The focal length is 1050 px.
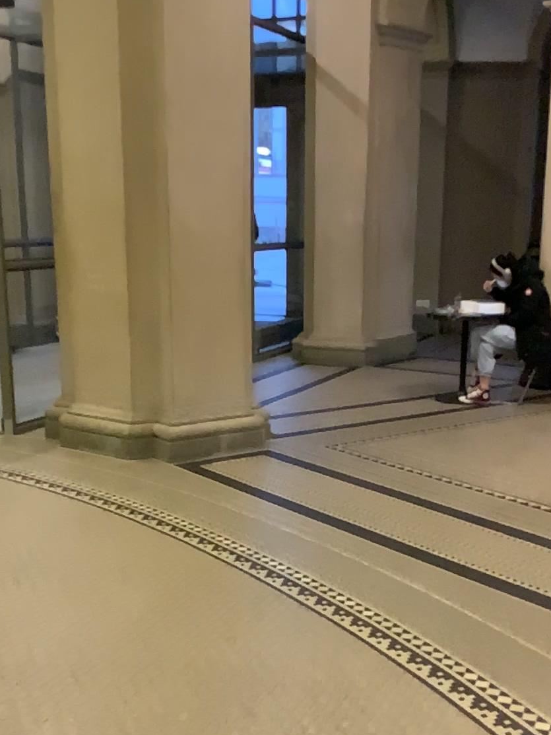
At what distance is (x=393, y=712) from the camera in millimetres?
3153

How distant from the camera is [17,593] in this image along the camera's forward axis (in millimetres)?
4125

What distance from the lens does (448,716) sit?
3.12 metres

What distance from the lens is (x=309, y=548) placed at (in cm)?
469

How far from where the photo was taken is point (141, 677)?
3.39m

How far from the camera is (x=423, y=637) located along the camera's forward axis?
147 inches

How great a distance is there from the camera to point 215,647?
364 cm
